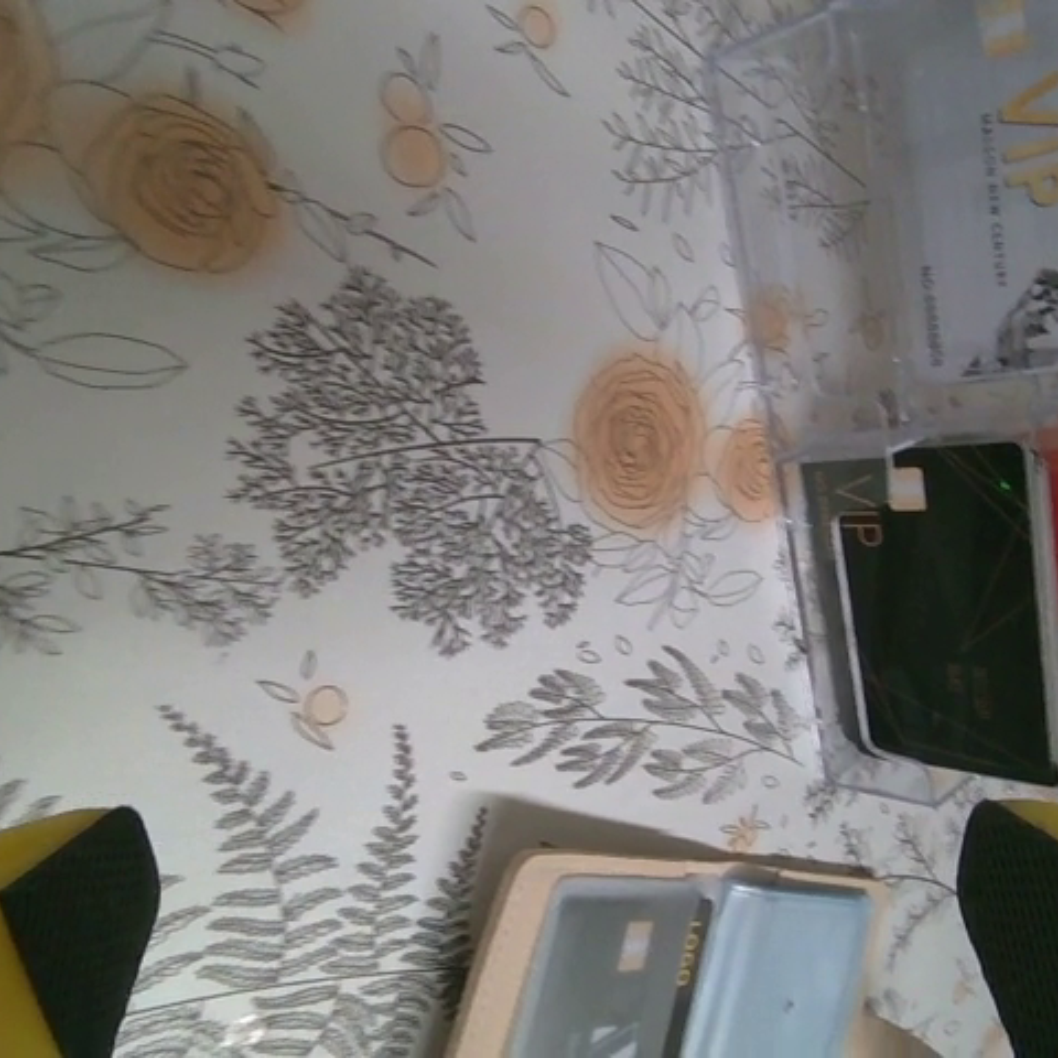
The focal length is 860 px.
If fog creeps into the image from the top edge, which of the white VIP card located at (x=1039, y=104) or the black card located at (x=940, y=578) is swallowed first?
the white VIP card
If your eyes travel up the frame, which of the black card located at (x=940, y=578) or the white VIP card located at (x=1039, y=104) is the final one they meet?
the white VIP card
